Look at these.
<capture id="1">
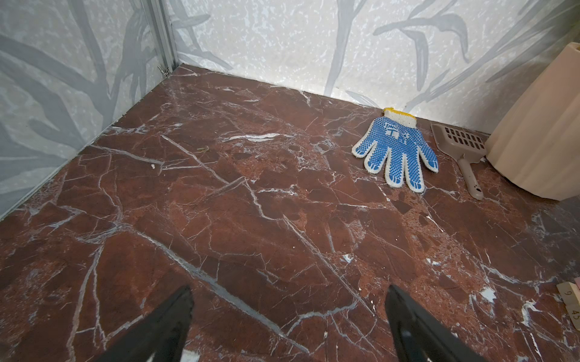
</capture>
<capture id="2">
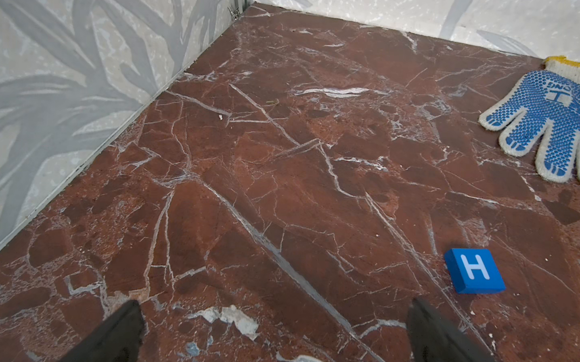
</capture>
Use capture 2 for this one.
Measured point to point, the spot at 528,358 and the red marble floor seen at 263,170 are 246 millimeters apart.
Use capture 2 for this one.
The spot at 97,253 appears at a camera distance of 235 millimeters.
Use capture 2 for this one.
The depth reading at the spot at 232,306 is 219 millimeters.
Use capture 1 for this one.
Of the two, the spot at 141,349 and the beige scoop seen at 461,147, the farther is the beige scoop seen at 461,147.
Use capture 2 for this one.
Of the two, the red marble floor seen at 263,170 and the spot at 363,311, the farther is the red marble floor seen at 263,170.
